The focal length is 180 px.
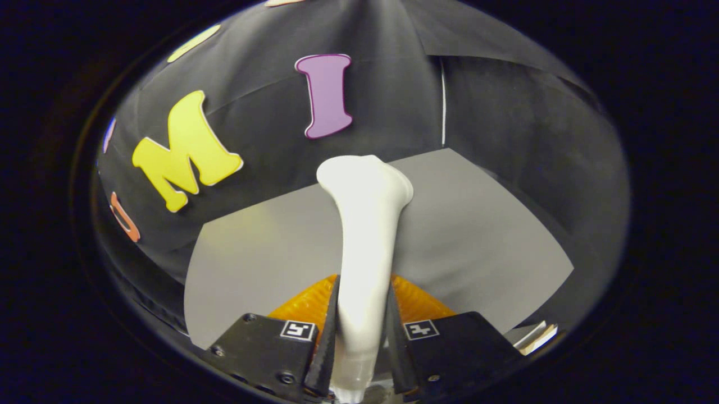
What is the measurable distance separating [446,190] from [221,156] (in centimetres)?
53.4

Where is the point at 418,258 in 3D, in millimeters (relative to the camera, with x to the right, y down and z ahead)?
(49, 56, 153)

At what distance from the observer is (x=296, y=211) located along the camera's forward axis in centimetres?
23.9

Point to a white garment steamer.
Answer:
(364, 235)

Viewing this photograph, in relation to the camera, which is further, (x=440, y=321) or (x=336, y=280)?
(x=336, y=280)

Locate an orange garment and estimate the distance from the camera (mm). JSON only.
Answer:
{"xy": [413, 301], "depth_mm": 95}

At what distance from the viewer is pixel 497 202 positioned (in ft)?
0.61

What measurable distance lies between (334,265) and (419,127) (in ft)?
1.70

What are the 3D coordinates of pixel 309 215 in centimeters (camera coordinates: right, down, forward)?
(-7.2, 1.6, 22.7)

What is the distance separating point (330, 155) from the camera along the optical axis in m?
0.56

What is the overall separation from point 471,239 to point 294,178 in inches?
20.88

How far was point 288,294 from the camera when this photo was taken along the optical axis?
14.3 cm

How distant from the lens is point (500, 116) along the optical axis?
292 millimetres

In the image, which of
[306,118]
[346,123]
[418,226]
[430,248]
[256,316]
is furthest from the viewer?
[346,123]

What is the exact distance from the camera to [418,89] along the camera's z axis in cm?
39.3

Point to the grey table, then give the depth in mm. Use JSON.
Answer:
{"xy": [478, 235], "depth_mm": 157}

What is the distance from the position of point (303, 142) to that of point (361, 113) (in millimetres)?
200

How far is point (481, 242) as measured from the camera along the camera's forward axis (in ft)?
0.49

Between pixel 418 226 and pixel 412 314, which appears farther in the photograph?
pixel 418 226

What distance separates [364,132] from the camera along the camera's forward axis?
1.732 ft
